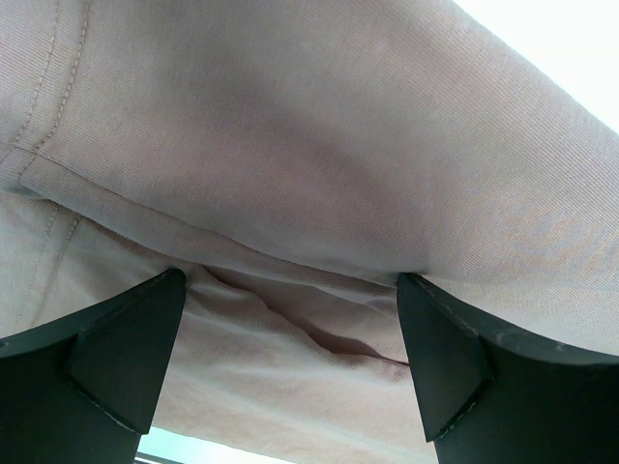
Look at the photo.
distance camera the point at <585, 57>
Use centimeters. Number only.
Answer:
9.9
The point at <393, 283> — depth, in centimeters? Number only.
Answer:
14.4
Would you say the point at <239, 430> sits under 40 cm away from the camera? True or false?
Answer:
True
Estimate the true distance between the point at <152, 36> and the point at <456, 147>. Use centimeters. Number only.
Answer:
9.0
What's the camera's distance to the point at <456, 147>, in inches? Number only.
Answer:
4.4
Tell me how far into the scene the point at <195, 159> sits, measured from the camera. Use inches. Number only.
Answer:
4.5
